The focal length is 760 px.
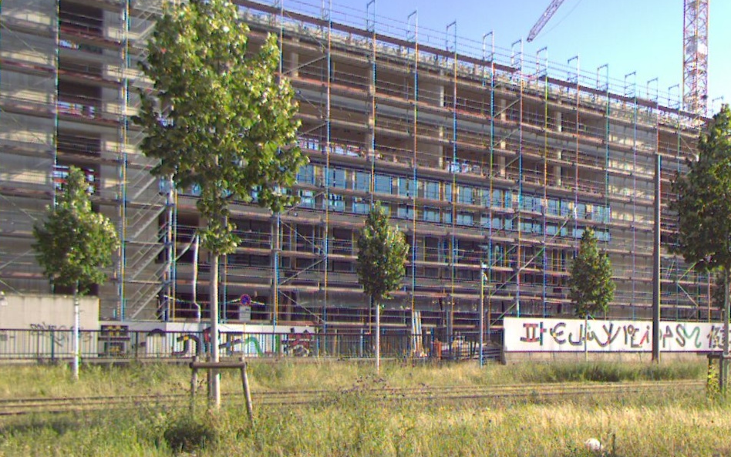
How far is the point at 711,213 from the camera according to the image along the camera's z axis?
47.7 ft

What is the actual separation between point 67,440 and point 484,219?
47459mm

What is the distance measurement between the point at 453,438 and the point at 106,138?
39265 millimetres

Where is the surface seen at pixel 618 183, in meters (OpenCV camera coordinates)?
(20.86, -3.68, 61.59)

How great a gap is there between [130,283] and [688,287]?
152ft

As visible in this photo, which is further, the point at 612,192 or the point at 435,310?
the point at 612,192

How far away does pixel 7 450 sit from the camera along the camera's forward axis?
25.9 ft

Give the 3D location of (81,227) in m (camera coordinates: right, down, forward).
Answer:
(-8.02, 0.05, 22.90)

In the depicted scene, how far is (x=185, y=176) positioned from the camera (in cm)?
976

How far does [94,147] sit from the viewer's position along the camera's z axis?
47531mm

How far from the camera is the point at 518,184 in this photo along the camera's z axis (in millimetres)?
56822

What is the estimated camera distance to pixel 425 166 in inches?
2031

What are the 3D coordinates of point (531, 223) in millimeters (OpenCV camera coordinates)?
(12415, -419, 55979)

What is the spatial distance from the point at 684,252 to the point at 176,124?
9.83 meters

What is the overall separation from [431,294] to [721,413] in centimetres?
4162

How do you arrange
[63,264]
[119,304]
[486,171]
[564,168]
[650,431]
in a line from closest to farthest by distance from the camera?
[650,431]
[63,264]
[119,304]
[486,171]
[564,168]

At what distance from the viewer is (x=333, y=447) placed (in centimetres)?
800

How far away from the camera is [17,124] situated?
139ft

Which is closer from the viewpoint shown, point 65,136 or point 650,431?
point 650,431

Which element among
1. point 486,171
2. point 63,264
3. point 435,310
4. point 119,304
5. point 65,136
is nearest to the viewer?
point 63,264

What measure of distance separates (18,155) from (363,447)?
39.0 metres

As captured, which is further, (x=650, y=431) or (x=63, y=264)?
(x=63, y=264)

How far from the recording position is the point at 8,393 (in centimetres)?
1743
